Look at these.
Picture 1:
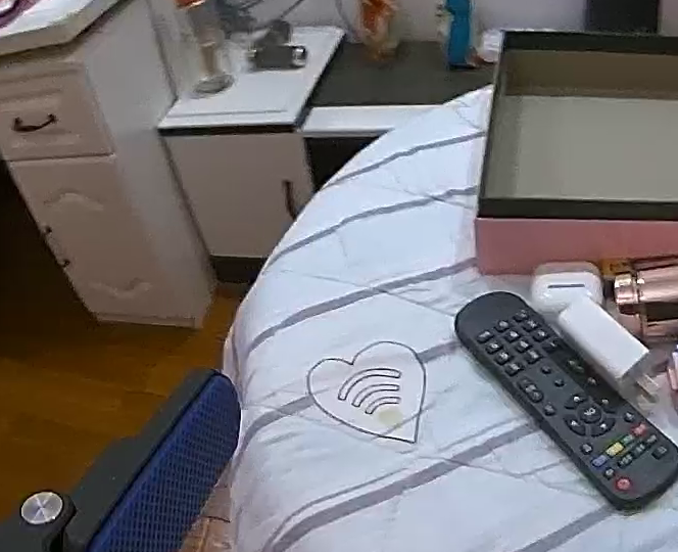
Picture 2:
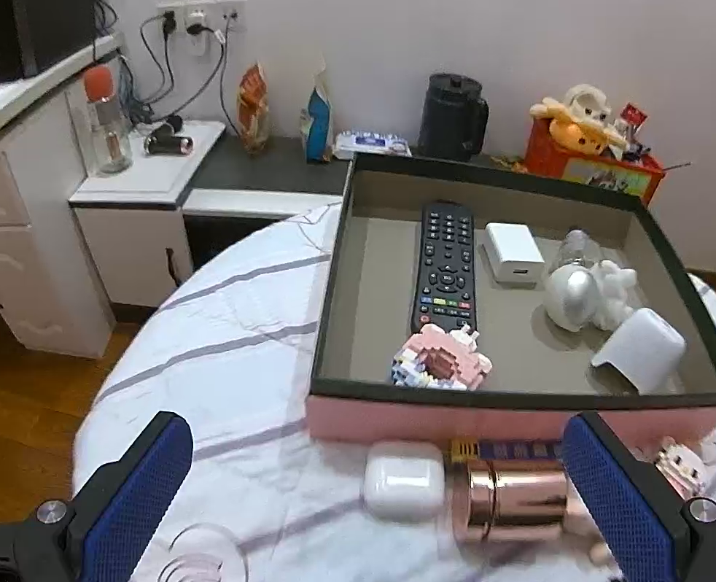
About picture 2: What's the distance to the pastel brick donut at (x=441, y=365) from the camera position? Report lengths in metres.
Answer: Around 0.264 m.
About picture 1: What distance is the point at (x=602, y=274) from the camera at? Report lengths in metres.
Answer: Depth: 0.355 m.
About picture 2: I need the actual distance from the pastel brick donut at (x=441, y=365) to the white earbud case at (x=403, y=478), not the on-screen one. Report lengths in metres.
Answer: The distance is about 0.075 m.
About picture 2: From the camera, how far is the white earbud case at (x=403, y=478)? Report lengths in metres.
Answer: Maybe 0.218 m.
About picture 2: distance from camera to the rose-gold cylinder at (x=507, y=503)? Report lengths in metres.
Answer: Looks like 0.189 m.
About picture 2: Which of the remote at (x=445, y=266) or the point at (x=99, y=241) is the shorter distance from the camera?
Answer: The remote at (x=445, y=266) is in front.
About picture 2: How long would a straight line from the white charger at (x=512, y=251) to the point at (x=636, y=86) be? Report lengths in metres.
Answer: The distance is about 1.066 m.
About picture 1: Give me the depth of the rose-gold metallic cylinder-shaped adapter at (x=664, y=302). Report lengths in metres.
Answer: 0.301 m, roughly.
